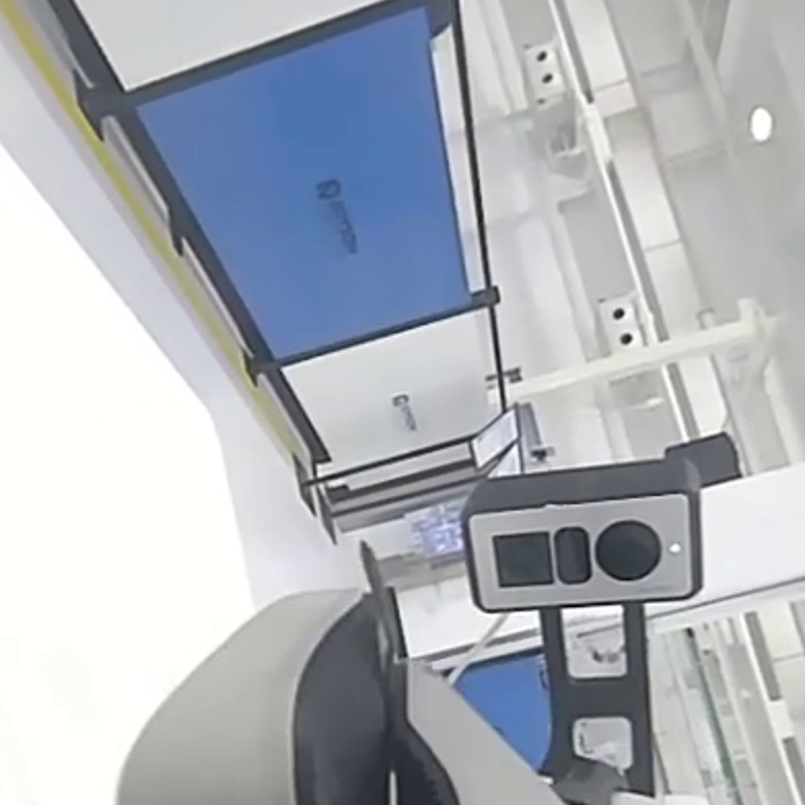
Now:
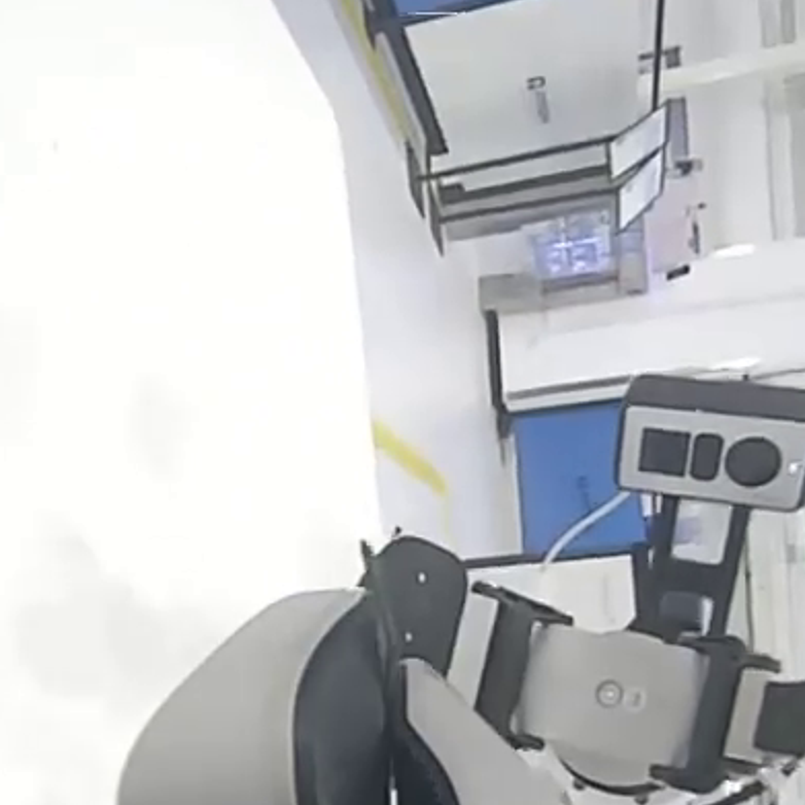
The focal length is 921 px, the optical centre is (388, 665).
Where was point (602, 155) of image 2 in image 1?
[466, 451]
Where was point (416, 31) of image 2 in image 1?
[292, 370]
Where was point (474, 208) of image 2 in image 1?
[360, 503]
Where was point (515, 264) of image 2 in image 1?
[404, 546]
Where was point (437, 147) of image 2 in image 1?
[320, 457]
